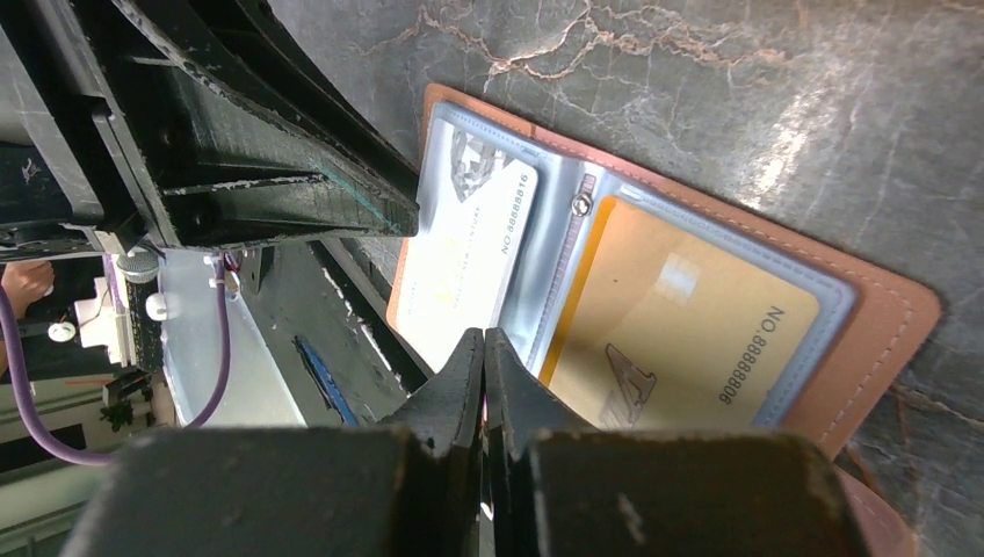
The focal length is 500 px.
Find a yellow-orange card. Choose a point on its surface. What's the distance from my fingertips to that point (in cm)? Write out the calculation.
Where the fingertips would meet: pixel (485, 338), depth ≈ 14.9 cm
Yellow-orange card: pixel (685, 324), depth ≈ 11.6 cm
Ahead = object depth - fingertip depth = 11.6 - 14.9 = -3.3 cm
Right of the fingertips ≈ 4.7 cm
Down from the fingertips ≈ -0.7 cm
Total distance = √(ahead² + right² + down²) = √((-3.3)² + 4.7² + (-0.7)²) = 5.8 cm
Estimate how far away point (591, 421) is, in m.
0.139
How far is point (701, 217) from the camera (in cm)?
11.2
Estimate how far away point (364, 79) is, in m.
0.223
